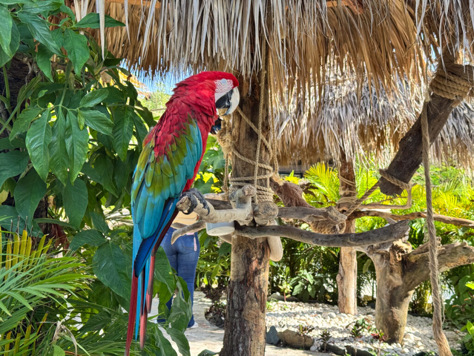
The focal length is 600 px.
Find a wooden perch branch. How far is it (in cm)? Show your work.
Position in the image: (329, 238)
Opposite edges: (238, 233), (403, 235)
Apparent size = sqrt((403 - 238)**2 + (235 - 233)**2) = 165 px
Actual size ~ 54.3 cm
Distance from the camera = focal length * actual size / apparent size = 600 * 54.3 / 165 = 197.5 cm
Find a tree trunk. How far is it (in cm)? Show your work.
Position in the image: (347, 252)
Opposite edges: (344, 153), (347, 312)
Apparent size = sqrt((347 - 344)**2 + (312 - 153)**2) = 159 px
Actual size ~ 112.3 cm
Distance from the camera = focal length * actual size / apparent size = 600 * 112.3 / 159 = 423.8 cm
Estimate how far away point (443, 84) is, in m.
1.894
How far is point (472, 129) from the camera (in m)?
3.727
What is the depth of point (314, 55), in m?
2.255
